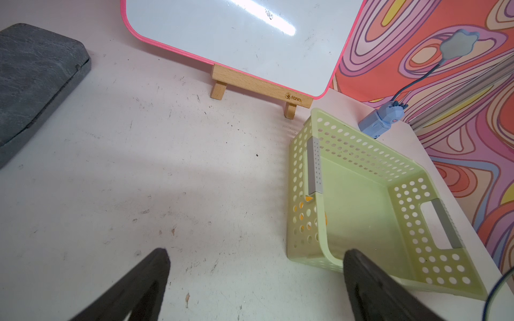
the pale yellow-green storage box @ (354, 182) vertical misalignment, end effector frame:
Down: 5 in.
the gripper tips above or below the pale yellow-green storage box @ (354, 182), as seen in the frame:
Below.
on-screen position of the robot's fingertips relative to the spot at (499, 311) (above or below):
Above.
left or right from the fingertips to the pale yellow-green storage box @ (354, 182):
Right.
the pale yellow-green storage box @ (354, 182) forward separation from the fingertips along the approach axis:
10 in.
